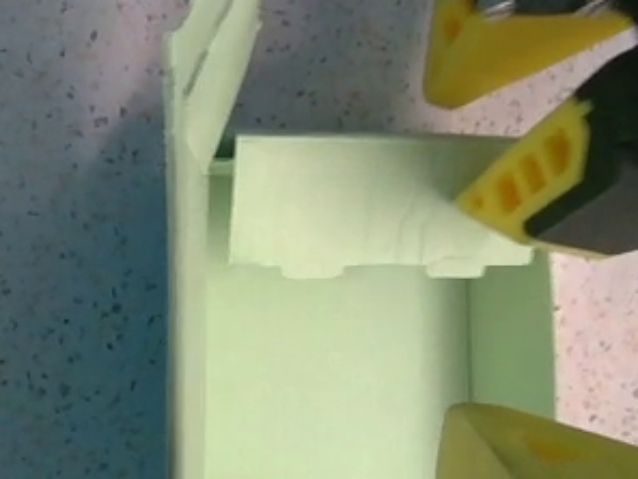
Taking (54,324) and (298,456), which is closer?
(54,324)

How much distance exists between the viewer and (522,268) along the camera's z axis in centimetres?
27.7

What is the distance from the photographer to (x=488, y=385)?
0.298m

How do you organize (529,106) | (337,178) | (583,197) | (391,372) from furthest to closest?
(529,106)
(391,372)
(337,178)
(583,197)

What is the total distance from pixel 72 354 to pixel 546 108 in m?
0.191

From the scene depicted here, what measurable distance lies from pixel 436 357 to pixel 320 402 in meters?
0.044

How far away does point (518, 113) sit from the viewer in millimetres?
315

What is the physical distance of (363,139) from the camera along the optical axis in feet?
0.804

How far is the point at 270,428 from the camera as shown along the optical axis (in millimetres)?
279

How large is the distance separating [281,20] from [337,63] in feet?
0.081

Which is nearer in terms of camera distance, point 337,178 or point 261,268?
point 337,178

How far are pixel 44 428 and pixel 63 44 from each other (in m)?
0.119

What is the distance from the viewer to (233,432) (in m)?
0.275

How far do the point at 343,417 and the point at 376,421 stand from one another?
12mm

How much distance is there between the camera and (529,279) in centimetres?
27.6

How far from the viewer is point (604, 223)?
0.713 feet

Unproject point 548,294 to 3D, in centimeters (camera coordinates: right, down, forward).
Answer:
(6.8, 1.6, 26.9)

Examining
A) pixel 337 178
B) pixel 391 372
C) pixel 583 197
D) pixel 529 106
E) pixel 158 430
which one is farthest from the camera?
pixel 529 106

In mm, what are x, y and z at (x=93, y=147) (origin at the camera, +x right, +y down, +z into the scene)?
(-71, -29, 259)

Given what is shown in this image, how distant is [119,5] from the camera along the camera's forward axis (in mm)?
262

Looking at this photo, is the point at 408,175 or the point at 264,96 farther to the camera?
the point at 264,96

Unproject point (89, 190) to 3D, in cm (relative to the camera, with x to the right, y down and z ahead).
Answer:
(-7.2, -1.5, 25.9)

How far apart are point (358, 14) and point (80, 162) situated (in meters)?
0.110
